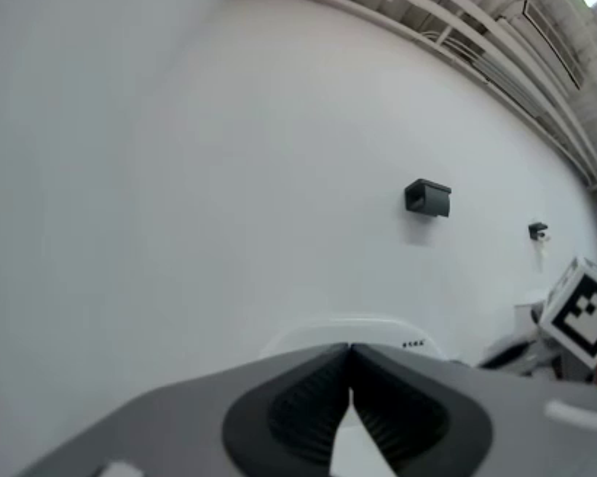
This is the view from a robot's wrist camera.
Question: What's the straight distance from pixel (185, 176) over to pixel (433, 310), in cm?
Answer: about 96.9 cm

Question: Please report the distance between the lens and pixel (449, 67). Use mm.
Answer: about 1147 mm

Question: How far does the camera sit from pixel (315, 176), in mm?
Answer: about 723 mm

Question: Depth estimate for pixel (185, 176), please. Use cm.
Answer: about 63.2 cm

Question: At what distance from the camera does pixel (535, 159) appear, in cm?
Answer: about 123.1 cm

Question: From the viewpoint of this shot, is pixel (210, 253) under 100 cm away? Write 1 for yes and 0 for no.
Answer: 1

